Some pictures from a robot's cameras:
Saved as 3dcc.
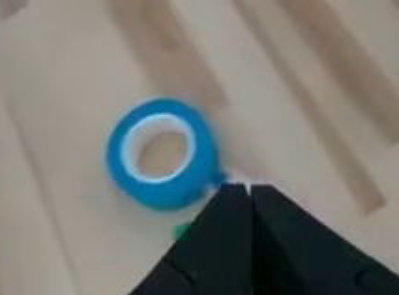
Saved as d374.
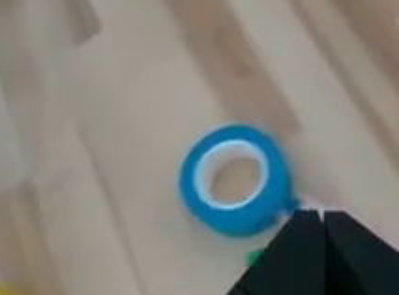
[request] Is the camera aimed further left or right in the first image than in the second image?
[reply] right
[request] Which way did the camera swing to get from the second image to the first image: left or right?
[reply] right
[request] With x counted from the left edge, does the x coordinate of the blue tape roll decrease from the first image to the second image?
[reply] no
